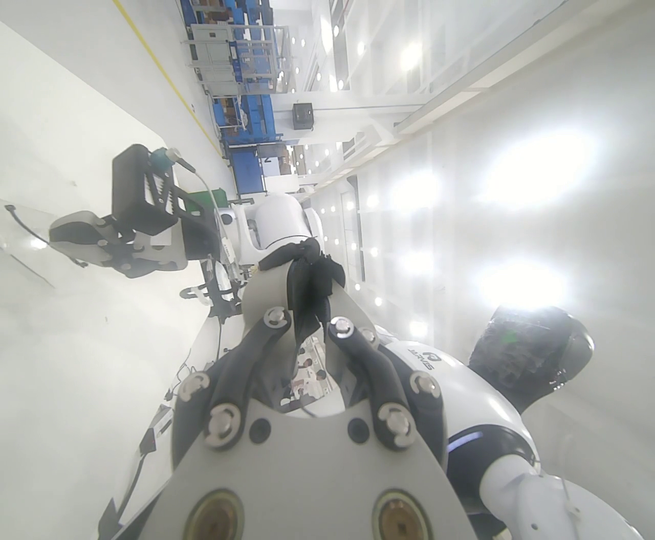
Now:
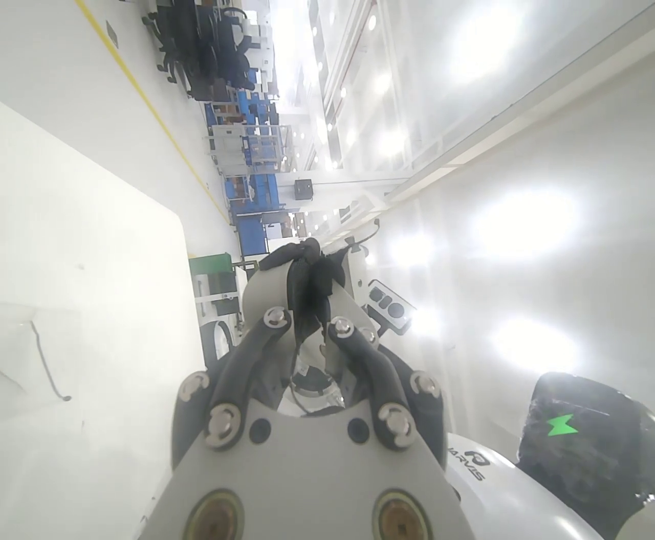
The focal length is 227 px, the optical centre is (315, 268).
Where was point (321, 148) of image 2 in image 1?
[325, 60]
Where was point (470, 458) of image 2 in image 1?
[426, 357]
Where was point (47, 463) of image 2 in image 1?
[83, 341]
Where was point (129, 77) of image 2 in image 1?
out of view
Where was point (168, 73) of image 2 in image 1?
out of view
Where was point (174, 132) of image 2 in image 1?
[146, 33]
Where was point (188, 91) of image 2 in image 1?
out of view
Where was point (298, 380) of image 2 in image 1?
hidden
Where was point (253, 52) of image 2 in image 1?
out of view
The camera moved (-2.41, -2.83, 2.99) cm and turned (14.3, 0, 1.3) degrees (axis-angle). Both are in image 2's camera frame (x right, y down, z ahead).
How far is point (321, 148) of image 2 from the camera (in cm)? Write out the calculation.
Match in image 1: (325, 60)
Lens distortion: small
With the camera's turn undone = (325, 60) rotated by (-14.3, 0, -1.3) degrees = (320, 146)
Disparity in y = 146 − 148 = -2 px, too small to triangulate
Depth ≈ 603.0 cm
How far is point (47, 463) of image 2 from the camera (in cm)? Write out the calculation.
Match in image 1: (83, 341)
Lens distortion: small
With the camera's turn undone = (83, 341) rotated by (-14.3, 0, -1.3) degrees = (56, 417)
Disparity in y = 417 − 463 = -46 px
Pixels from centre = 417 − 268 = 149 px
Depth = (focal length × move down − pixels from centre × move ahead) ÷ disparity = (227 × (-2.83) − 149 × 2.99) ÷ (-46) = (-642.41 − 445.51) ÷ (-46) = -1087.92 ÷ (-46) = 23.7 cm
